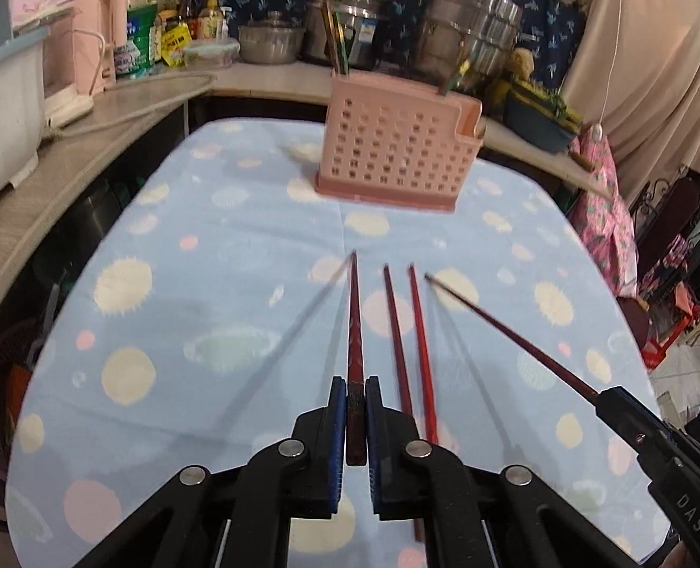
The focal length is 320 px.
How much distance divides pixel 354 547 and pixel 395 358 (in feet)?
0.477

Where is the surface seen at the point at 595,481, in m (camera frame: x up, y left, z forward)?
(-0.176, -0.224, 0.188)

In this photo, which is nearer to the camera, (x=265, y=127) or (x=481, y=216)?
(x=481, y=216)

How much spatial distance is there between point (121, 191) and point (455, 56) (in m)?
0.826

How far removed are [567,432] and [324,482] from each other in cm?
27.2

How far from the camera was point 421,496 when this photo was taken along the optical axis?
6.0cm

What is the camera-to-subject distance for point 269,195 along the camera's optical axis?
357 millimetres

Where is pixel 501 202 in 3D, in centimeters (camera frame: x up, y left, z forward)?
(13.2, -24.1, 46.6)

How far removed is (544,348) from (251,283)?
29.1 centimetres

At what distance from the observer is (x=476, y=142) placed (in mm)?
336

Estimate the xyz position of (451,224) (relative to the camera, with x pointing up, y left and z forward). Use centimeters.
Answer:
(7.5, -12.6, 38.6)

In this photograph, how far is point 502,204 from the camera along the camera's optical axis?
18.26 inches

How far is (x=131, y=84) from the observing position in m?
0.450

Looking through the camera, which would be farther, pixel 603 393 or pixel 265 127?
pixel 265 127

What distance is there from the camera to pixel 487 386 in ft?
0.800

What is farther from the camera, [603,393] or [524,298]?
[524,298]

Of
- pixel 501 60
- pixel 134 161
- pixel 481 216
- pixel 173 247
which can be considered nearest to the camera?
pixel 173 247

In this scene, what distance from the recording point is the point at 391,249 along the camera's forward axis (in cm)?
33.1

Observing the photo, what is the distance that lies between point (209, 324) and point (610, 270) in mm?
1143

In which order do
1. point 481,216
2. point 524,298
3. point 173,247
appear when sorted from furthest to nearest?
1. point 481,216
2. point 524,298
3. point 173,247

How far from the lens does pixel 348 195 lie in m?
0.378

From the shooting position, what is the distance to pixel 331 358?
237 millimetres

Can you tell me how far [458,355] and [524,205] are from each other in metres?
0.363
